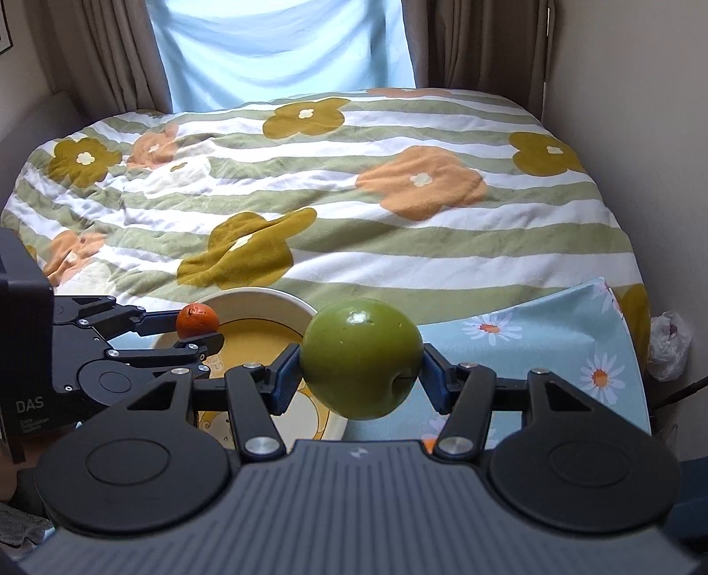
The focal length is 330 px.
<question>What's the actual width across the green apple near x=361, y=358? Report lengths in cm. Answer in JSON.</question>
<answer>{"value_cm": 4.7}</answer>
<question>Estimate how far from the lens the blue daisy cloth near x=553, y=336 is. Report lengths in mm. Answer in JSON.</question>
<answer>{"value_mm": 277}</answer>
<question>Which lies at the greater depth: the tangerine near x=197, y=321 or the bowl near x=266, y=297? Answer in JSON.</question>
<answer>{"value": "bowl"}</answer>
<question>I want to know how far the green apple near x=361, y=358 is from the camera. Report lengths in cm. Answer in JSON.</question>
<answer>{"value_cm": 11.3}</answer>
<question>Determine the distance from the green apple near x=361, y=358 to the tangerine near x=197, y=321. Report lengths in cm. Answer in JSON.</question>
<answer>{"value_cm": 17.1}</answer>
